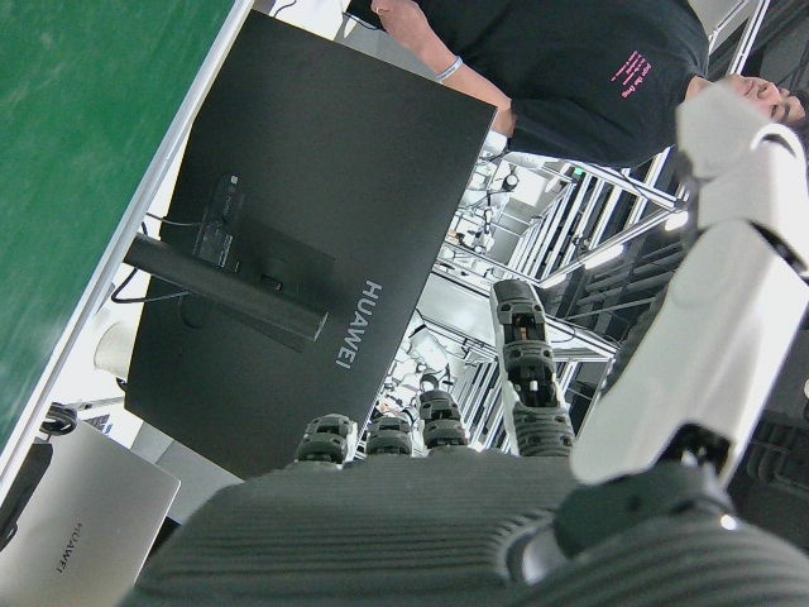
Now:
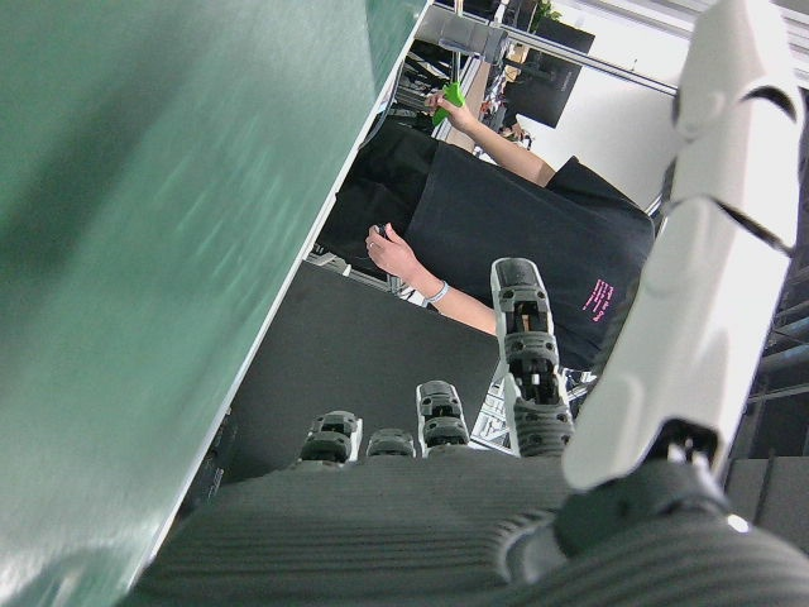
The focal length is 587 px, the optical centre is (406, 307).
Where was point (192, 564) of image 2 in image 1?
on the gripper
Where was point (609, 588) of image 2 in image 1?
on the gripper
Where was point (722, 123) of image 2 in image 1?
moved
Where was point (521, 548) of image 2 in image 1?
on the gripper
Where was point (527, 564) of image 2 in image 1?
on the gripper
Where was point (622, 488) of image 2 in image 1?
on the gripper
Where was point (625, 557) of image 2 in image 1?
on the gripper
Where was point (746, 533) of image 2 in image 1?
on the gripper
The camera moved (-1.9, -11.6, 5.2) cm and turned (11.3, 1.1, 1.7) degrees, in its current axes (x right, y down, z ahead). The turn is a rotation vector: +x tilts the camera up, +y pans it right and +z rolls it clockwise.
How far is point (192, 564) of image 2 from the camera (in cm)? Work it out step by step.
Match in image 1: it moves with the camera, so can't triangulate
Estimated depth ≈ 7.6 cm
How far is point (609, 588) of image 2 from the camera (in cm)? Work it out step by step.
Match in image 1: it moves with the camera, so can't triangulate
Estimated depth ≈ 6.2 cm
